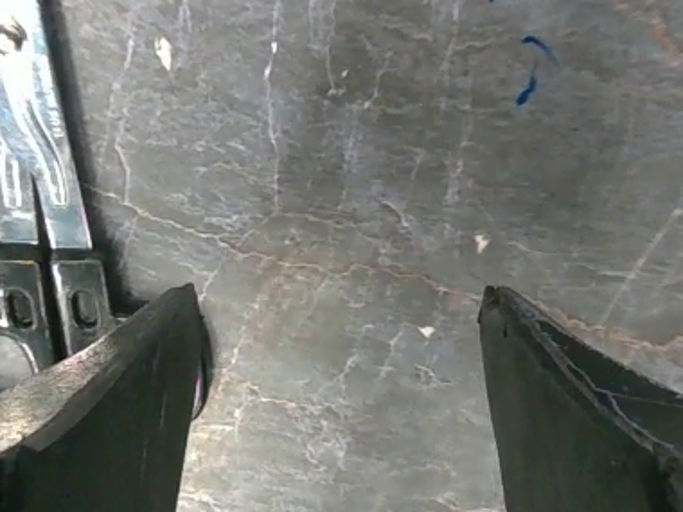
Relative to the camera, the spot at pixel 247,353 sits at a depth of 17.5 cm.
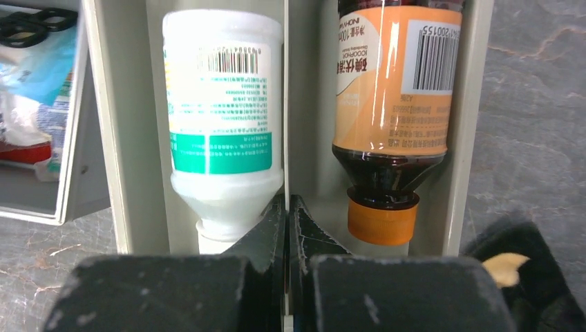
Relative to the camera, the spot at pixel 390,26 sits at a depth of 10.3 cm.
